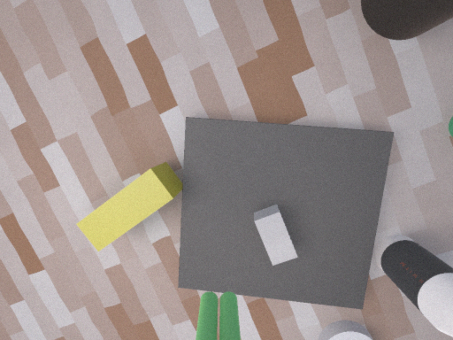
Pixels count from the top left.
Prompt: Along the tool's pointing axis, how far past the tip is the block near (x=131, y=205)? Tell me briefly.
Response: Roughly 0.122 meters ahead of the tips.

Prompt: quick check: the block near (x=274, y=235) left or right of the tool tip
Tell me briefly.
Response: The block near (x=274, y=235)? right.

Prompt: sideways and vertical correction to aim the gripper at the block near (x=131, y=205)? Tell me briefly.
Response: You'd go 0.092 meters to the left and 0.021 meters up.

